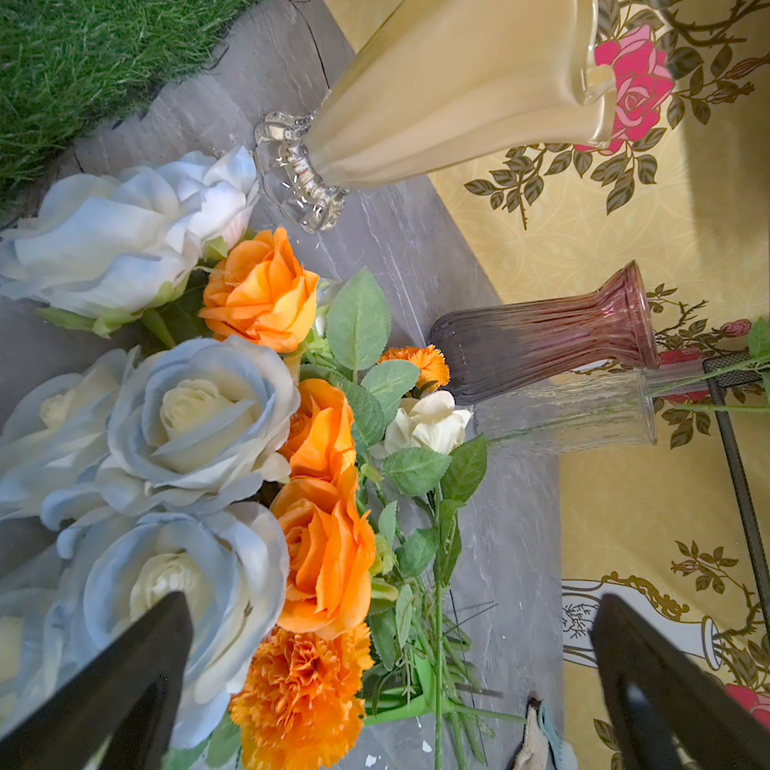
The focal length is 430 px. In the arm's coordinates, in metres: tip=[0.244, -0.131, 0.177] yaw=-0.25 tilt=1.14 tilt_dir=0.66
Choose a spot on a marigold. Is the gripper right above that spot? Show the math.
Marigold: at (299, 710)
Where the gripper would land: (76, 573)
Offset right in the picture ≈ 0.082 m
Offset up in the picture ≈ -0.057 m
Picture right, in the arm's axes = (cos(yaw), sin(yaw)) = (cos(-0.25), sin(-0.25)) = (0.969, -0.247)
Picture up, in the arm's axes = (-sin(yaw), cos(yaw)) = (0.247, 0.969)
Move = offset right × picture right + offset up × picture up = 0.082 × (0.969, -0.247) + (-0.057) × (0.247, 0.969) = (0.065, -0.075) m
Goal = tip + move = (0.244, -0.131) + (0.065, -0.075) = (0.309, -0.206) m
Length of the move = √(0.065² + (-0.075)²) = 0.099 m
Lined up (within 0.02 m)? 0.099 ≥ 0.02, so no
